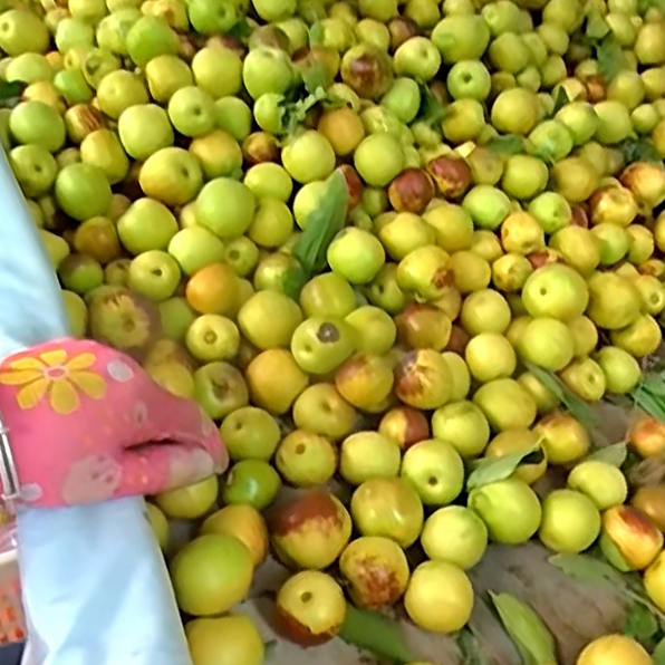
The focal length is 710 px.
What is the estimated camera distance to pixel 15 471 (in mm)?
280

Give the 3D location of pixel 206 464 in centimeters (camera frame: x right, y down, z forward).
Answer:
(-6.0, 6.3, 34.0)

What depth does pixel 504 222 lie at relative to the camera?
0.529 m

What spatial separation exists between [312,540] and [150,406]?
115mm

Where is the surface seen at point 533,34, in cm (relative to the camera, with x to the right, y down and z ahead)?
(18.6, -27.6, 65.5)

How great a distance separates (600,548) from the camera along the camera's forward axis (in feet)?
1.344

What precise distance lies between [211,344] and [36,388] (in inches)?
6.26

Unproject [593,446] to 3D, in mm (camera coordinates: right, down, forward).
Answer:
(169, 74, 460)

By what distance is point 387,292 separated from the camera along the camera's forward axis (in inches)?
19.58

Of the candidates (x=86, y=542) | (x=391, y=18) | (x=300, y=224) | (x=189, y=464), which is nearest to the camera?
(x=86, y=542)

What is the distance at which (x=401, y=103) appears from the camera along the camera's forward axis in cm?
57.4

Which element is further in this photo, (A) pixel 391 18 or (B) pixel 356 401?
(A) pixel 391 18

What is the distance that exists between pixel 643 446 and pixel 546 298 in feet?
0.380

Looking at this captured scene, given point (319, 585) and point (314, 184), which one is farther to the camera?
point (314, 184)

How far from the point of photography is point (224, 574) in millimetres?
331

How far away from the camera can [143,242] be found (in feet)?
1.583

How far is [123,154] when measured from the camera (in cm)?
51.5

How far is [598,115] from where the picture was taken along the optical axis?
0.609m

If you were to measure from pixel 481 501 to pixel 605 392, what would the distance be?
0.154 metres

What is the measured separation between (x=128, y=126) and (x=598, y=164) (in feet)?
1.275

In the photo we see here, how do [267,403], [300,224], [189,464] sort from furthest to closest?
[300,224], [267,403], [189,464]

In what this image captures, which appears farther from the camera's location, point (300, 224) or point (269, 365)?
point (300, 224)

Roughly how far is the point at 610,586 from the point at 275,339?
0.808 ft
